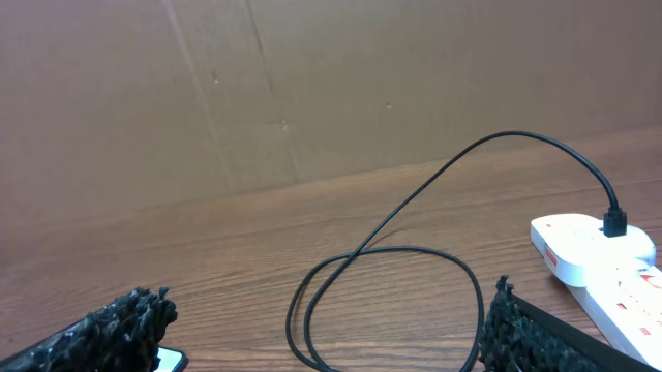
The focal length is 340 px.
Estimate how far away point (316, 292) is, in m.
0.37
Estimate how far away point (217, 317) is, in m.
0.38
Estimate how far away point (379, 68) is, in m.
0.56
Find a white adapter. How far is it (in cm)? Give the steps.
Pixel: (603, 265)
Edges: (583, 306), (655, 247)
Apparent span = √((655 - 583)² + (306 - 247)²) = 93 px
Physical span ≈ 6.8 cm
Distance from the camera = focal length × physical span / apparent span = 340 × 6.8 / 93 = 24.9 cm
